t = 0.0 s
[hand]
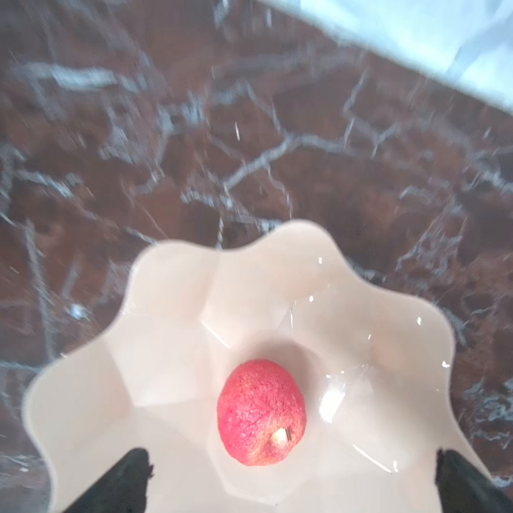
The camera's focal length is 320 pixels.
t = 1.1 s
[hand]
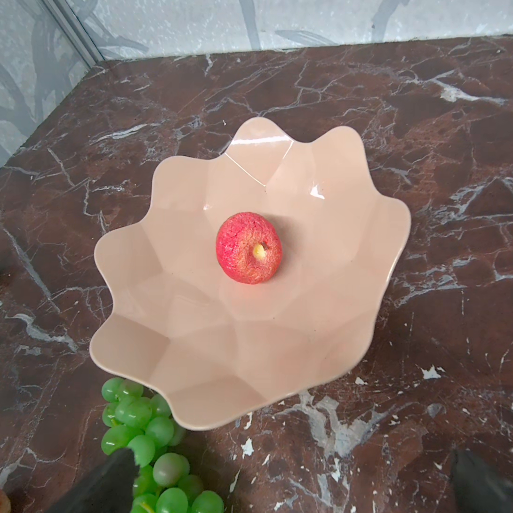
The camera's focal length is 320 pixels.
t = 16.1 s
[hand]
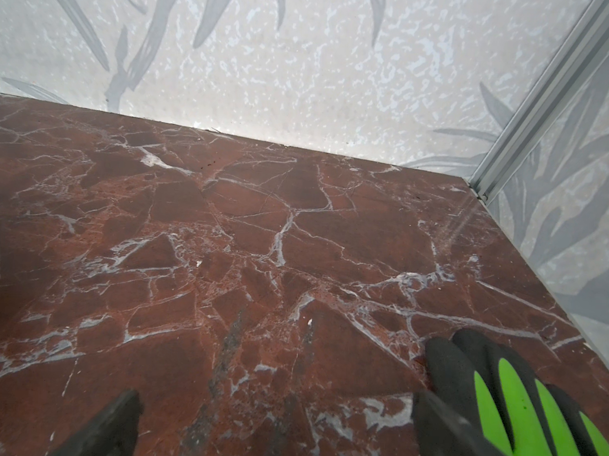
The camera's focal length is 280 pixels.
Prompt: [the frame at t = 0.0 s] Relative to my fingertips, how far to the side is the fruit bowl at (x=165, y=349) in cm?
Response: Something like 8.2 cm left.

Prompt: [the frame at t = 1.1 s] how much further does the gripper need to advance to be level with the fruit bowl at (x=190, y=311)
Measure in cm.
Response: About 18.2 cm.

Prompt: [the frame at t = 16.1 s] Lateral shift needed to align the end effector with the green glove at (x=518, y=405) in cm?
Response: Approximately 14.7 cm right.

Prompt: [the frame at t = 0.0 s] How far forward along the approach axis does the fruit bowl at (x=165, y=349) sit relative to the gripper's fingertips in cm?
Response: Approx. 11.5 cm.

